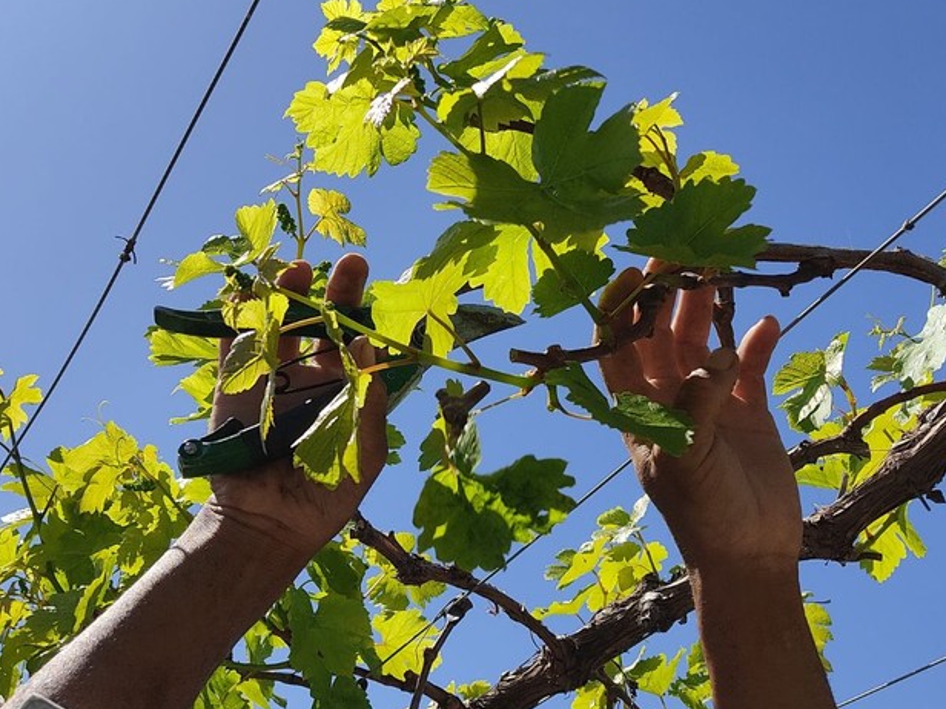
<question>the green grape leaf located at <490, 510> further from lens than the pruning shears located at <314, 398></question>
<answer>no</answer>
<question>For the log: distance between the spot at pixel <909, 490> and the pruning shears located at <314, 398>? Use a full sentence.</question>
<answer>Measured point to point, the spot at pixel <909, 490> and the pruning shears located at <314, 398> are 0.419 m apart.</answer>
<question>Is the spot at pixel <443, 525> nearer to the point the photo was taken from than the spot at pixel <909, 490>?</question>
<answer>yes</answer>
